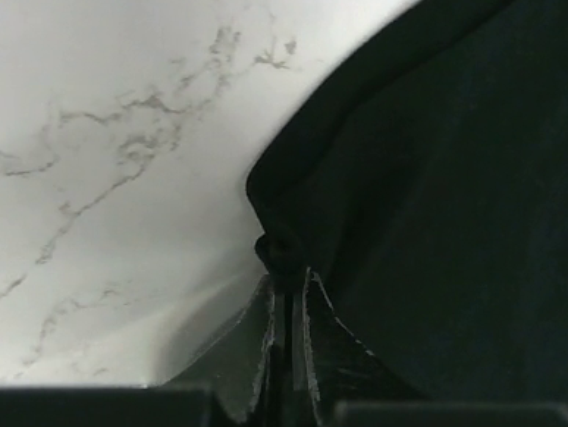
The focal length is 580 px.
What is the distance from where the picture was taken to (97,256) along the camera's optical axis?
0.14 meters

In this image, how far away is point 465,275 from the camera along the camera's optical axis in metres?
0.20

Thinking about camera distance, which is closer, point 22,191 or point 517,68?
point 22,191

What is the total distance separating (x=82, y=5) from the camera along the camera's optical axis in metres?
0.12

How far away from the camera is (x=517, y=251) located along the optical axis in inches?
8.10

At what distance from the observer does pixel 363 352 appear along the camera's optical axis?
9.3 centimetres

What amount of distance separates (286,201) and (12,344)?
0.08 meters

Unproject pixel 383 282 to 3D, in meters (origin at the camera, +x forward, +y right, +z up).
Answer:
(0.180, 0.031, -0.022)

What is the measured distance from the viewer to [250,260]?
159 mm

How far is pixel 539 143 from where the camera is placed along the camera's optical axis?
19.3 cm

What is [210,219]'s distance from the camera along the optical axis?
0.490 ft

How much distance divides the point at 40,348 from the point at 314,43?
102 millimetres

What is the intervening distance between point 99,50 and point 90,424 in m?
0.11

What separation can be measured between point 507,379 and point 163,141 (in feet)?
0.55

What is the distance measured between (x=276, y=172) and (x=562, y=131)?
0.11 meters

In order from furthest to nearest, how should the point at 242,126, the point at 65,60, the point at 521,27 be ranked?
the point at 521,27, the point at 242,126, the point at 65,60

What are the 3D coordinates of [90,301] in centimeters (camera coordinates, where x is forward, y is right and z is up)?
(14.2, -4.8, -2.2)

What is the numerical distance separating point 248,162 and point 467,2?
0.256 ft

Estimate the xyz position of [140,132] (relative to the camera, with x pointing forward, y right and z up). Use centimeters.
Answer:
(13.4, -3.3, 1.9)

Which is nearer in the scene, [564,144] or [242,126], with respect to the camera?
[242,126]

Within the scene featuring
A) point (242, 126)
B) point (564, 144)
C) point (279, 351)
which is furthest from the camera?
point (564, 144)

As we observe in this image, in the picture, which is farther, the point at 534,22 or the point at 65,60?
the point at 534,22

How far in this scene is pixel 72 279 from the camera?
0.14 m
